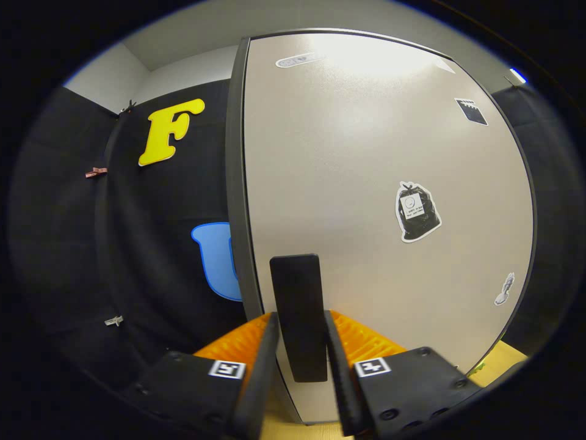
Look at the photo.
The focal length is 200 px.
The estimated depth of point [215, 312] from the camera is 0.556 meters.
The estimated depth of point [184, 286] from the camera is 0.556 meters.
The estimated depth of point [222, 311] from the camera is 0.559 meters.
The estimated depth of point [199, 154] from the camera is 0.605 meters.
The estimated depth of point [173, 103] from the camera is 0.599 meters.
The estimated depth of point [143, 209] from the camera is 0.573 meters.
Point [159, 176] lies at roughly 0.589 meters from the camera.
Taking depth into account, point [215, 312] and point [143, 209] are 0.483 meters apart.
